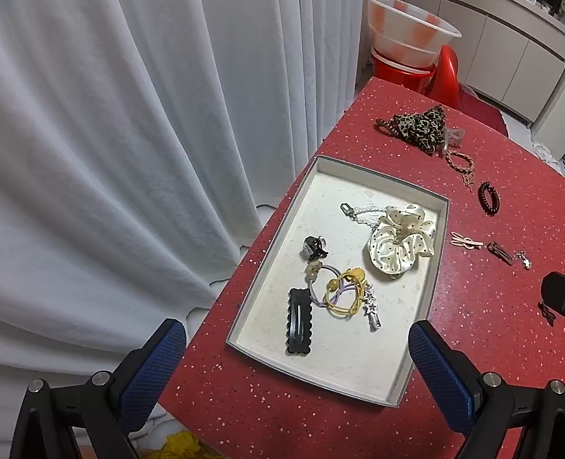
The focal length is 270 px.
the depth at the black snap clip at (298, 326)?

roughly 12.0 in

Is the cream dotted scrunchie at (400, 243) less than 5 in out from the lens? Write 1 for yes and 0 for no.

0

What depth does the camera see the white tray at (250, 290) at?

roughly 12.1 in

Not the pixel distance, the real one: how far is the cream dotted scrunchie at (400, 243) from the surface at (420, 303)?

roughly 3.2 in

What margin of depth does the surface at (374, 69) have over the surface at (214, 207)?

roughly 16.2 in

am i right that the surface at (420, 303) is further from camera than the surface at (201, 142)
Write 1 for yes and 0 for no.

0

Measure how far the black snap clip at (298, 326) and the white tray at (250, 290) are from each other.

roughly 2.8 in

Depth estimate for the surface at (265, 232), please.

roughly 14.8 in

